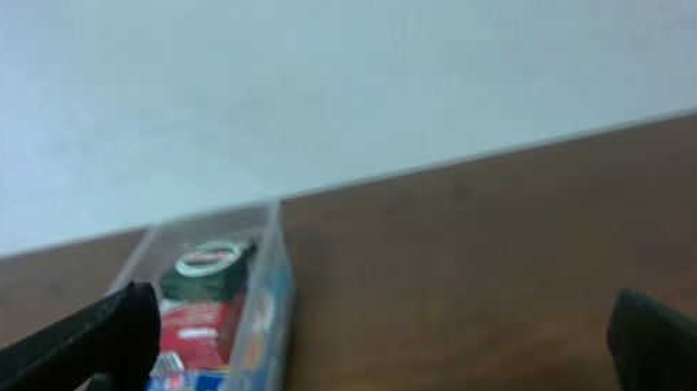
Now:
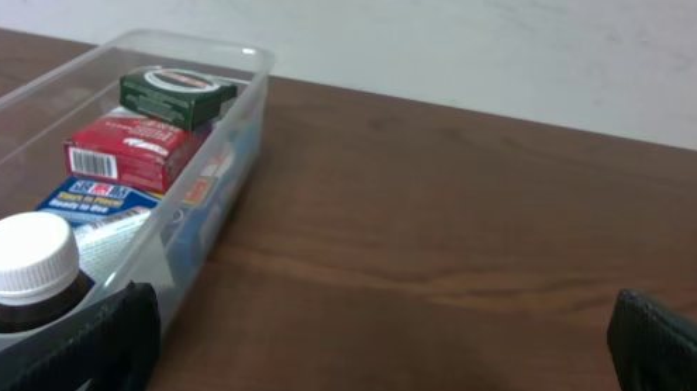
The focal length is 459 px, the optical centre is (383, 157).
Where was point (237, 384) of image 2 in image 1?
out of view
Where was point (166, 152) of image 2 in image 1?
[215, 331]
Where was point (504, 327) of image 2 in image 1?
[561, 381]
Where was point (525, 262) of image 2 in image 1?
[564, 303]
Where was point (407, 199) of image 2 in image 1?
[439, 278]
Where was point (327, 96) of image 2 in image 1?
[340, 198]
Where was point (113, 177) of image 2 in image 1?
[180, 368]
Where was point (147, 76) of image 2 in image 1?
[179, 267]
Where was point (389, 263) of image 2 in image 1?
[439, 353]
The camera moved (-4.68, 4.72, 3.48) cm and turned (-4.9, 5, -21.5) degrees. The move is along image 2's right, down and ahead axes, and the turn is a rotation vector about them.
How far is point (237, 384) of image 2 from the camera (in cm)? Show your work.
Same point in image 1: out of view, so can't triangulate
Depth ≈ 24.9 cm
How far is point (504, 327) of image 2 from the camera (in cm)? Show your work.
Same point in image 1: (561, 381)
Lens distortion: small
Without the rotation = (561, 381) rotated by (4.9, -5, 21.5) degrees = (430, 370)
Parallax in x = 430 − 504 = -74 px
Pixels from centre = 430 − 383 = 47 px
Depth = (focal length × move right − pixels from centre × move ahead) ÷ parallax = (459 × (-4.68) − 47 × 3.48) ÷ (-74) = (-2148.12 − 163.56) ÷ (-74) = -2311.68 ÷ (-74) = 31.2 cm
